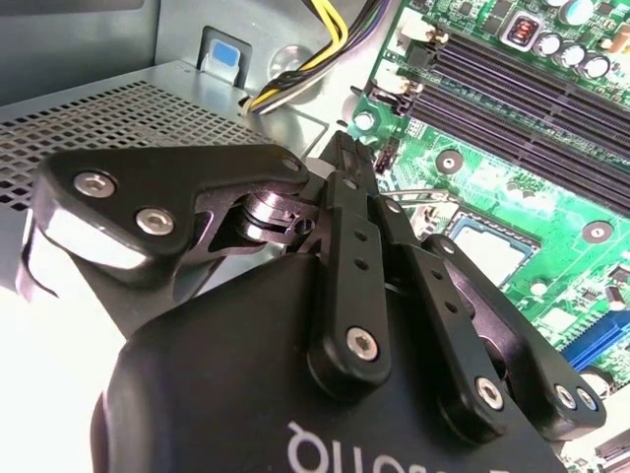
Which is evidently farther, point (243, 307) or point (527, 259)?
point (527, 259)

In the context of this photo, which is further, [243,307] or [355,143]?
[355,143]

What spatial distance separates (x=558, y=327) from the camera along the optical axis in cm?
20.8

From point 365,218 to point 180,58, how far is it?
14.3cm

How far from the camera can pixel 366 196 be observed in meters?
0.13

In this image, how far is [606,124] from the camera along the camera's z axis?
151mm

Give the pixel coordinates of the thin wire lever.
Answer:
(425,195)

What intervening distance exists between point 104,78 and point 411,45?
14.1 cm

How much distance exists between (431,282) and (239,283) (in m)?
0.05

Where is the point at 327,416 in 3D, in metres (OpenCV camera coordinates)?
(0.002, 0.028, 0.061)

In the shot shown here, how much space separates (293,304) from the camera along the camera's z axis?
0.08m

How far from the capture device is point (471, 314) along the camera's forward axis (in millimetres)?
112

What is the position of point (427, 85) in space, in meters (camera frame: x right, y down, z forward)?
(0.047, -0.062, 0.160)

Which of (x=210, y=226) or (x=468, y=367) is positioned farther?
(x=210, y=226)

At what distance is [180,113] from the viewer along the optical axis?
15.7 cm

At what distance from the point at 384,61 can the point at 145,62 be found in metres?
0.12

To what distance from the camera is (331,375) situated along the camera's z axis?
0.06m

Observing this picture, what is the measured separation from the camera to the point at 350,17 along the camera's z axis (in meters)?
0.17
